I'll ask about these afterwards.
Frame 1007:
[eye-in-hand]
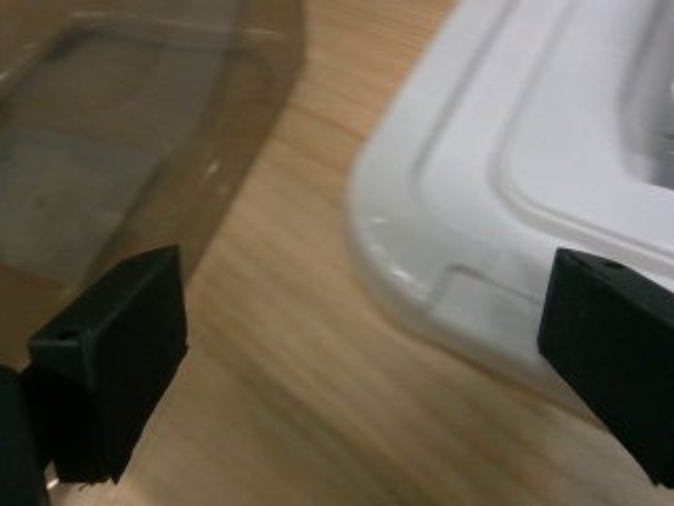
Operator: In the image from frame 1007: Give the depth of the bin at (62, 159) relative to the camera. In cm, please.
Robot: About 15.8 centimeters
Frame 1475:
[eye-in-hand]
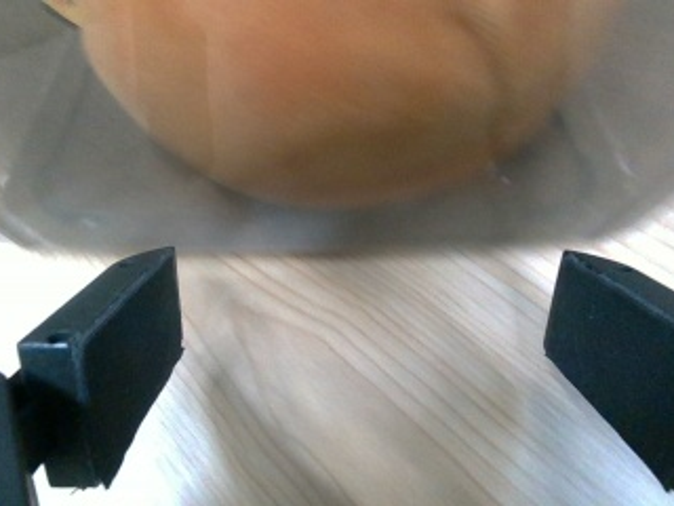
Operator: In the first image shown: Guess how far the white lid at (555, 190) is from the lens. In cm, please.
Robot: About 12.7 centimeters
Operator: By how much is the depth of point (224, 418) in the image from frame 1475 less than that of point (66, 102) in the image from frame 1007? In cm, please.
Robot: 6.8 centimeters
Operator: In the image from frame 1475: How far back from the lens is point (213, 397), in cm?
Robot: About 10.9 centimeters
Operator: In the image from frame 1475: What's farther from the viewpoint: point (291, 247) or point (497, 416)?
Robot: Point (291, 247)
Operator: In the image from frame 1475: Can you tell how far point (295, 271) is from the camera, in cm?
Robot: About 12.6 centimeters
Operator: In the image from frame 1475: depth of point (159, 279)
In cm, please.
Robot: About 7.8 centimeters
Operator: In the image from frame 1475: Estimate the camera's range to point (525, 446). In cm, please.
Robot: About 10.5 centimeters
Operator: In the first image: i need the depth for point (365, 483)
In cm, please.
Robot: About 10.1 centimeters
